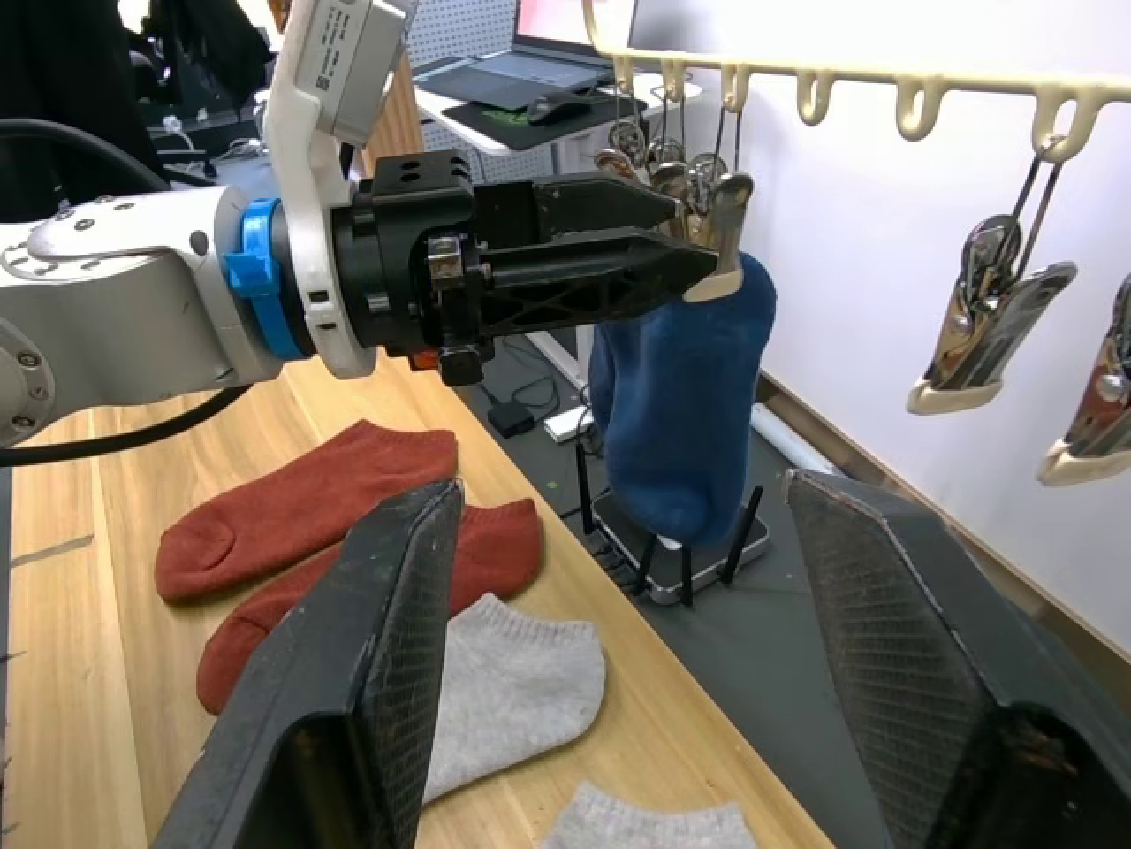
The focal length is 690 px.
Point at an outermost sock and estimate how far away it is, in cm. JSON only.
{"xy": [598, 821], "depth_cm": 28.7}
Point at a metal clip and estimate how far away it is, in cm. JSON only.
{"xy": [995, 308], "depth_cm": 20.1}
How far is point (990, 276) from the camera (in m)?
0.195
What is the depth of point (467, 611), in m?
0.376
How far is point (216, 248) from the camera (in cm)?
19.6
